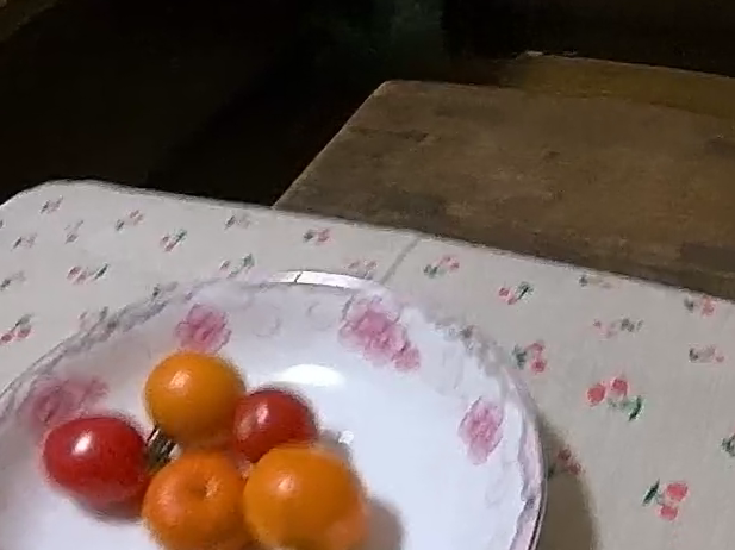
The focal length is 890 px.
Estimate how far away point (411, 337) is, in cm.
28.7
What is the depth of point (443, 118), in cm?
45.6
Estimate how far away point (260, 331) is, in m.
0.315
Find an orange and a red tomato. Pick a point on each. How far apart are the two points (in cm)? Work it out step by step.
Orange: at (299, 497), depth ≈ 24.3 cm
Red tomato: at (94, 460), depth ≈ 27.8 cm
Difference across the image ≈ 6.4 cm
Depth difference = 27.8 - 24.3 = 3.5 cm
Distance = √(difference across the image² + depth difference²) = √(6.4² + 3.5²) = 7.3 cm
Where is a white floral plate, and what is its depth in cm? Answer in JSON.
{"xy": [438, 426], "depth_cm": 27.3}
